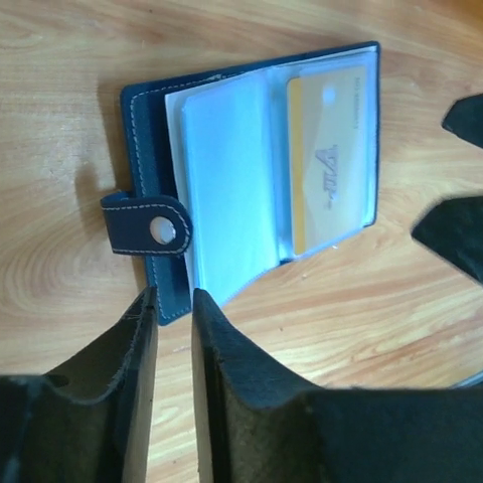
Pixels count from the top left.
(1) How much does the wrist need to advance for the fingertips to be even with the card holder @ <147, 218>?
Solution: 2.1 centimeters
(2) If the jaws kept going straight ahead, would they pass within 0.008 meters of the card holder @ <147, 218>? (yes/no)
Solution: no
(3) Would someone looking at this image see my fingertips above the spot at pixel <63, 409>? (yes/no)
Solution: yes
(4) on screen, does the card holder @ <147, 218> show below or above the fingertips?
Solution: above
